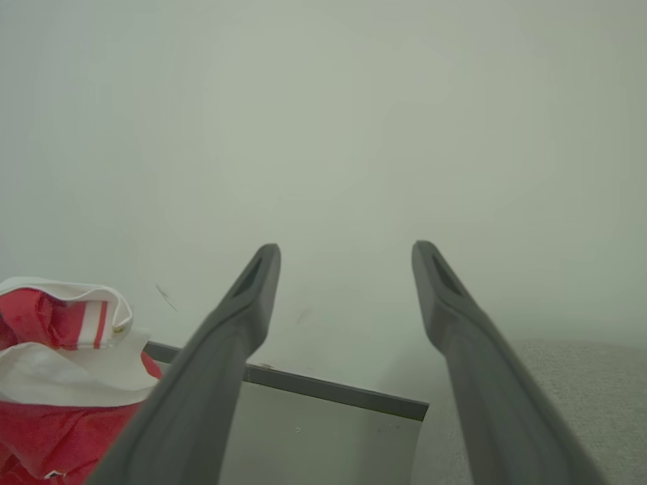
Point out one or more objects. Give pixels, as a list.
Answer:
- jersey (52, 378)

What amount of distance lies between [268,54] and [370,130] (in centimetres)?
13.5

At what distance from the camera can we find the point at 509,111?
1.143 feet

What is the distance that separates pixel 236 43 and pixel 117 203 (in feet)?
0.96

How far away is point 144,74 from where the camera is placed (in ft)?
1.34

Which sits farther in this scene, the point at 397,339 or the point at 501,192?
the point at 397,339

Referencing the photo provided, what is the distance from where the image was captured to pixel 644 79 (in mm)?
308

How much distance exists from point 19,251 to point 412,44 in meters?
0.71

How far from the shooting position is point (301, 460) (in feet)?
1.75

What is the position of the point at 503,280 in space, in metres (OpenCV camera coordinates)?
(0.236, 0.050, 0.431)

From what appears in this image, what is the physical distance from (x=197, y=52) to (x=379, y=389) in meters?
0.56

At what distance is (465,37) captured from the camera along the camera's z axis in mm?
330

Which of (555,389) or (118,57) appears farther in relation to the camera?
(118,57)

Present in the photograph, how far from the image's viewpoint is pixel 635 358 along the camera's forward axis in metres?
0.30

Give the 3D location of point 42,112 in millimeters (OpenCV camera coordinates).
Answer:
(-381, -176, 461)

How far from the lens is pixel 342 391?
1.935 ft

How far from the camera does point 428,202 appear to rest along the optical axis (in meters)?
0.41
